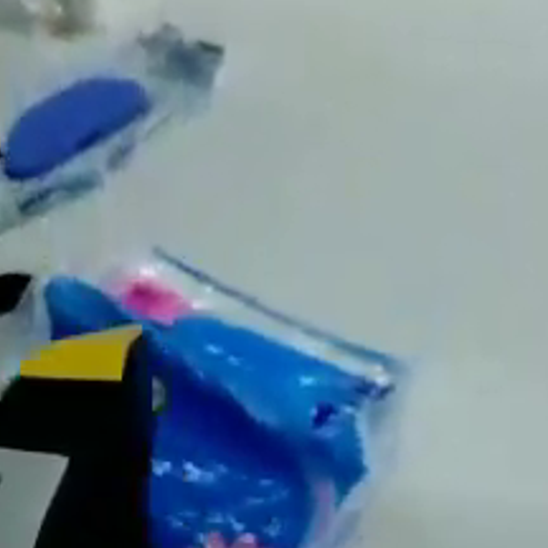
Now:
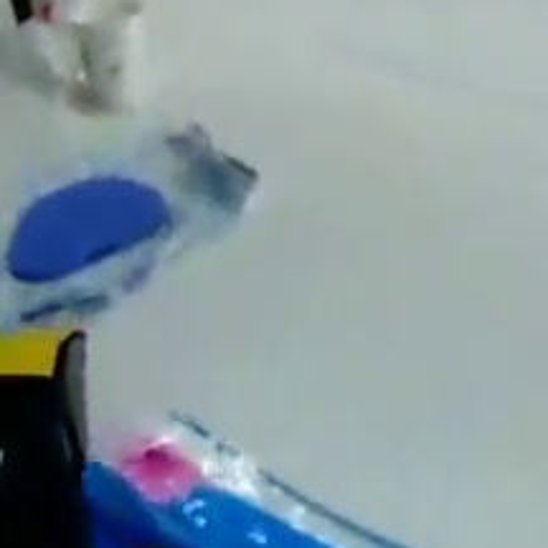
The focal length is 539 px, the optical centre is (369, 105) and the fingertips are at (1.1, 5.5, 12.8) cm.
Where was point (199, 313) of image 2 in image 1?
[179, 174]
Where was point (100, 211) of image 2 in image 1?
[82, 108]
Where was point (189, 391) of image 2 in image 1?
[172, 235]
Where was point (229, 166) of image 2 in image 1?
[198, 49]
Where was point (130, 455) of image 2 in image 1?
[119, 292]
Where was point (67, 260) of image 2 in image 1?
[56, 152]
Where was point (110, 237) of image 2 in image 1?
[93, 126]
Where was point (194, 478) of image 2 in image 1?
[179, 309]
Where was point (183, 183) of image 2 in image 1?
[158, 73]
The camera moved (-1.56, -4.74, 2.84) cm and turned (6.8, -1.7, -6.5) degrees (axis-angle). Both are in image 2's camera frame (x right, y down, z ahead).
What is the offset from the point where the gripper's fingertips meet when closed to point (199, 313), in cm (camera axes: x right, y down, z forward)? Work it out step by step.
Same point in image 1: (179, 174)
Lens distortion: too large to triangulate
Depth by eye ≈ 25.7 cm
Right of the camera ≈ -8.9 cm
Down from the camera ≈ 10.9 cm
From the fingertips = (right, down, depth) - fingertips = (-8.9, 10.9, 25.7) - (1.1, 5.5, 12.8) = (-10.0, 5.4, 12.9) cm
Is that point where the fingertips would close? no
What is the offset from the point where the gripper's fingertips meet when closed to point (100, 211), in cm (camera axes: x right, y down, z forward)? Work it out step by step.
Same point in image 1: (82, 108)
Lens distortion: too large to triangulate
Depth by eye ≈ 30.4 cm
Right of the camera ≈ -16.9 cm
Down from the camera ≈ 6.7 cm
From the fingertips = (right, down, depth) - fingertips = (-16.9, 6.7, 30.4) - (1.1, 5.5, 12.8) = (-18.0, 1.2, 17.6) cm
Is that point where the fingertips would close? no
